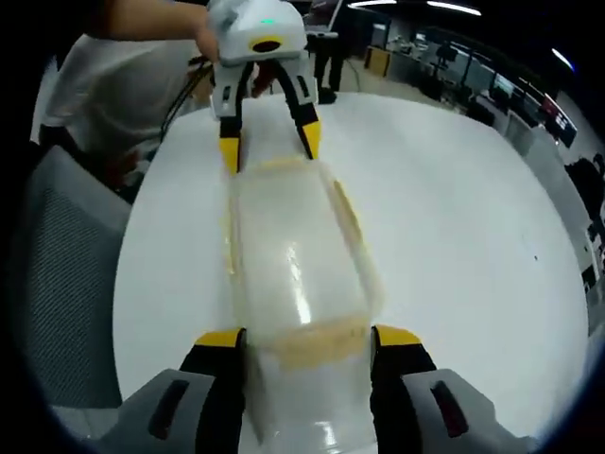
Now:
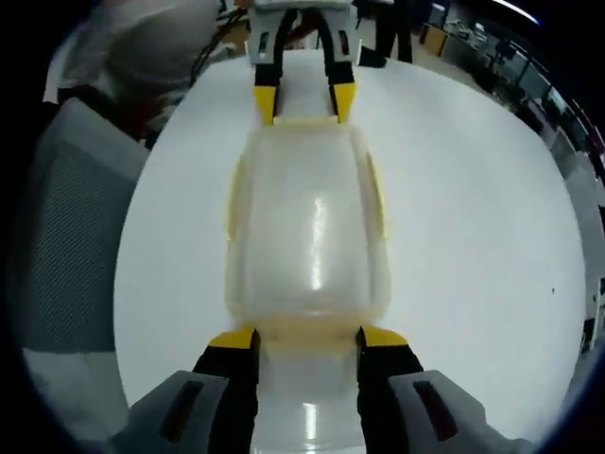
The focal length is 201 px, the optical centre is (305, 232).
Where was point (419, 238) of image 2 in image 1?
[389, 249]
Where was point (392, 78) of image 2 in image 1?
[346, 110]
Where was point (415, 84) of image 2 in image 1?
[366, 112]
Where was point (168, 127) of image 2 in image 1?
[146, 181]
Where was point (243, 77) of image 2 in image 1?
[209, 129]
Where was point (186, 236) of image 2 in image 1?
[178, 281]
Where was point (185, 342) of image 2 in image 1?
hidden
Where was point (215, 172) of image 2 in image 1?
[196, 220]
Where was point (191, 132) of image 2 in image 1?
[169, 185]
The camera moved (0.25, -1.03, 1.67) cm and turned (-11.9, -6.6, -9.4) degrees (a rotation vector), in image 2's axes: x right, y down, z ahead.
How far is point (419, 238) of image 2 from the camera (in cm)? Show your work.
Same point in image 1: (389, 249)
Lens distortion: too large to triangulate
Estimated depth ≈ 14.2 cm
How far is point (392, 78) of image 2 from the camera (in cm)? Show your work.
Same point in image 1: (346, 110)
Lens distortion: too large to triangulate
Estimated depth ≈ 23.6 cm
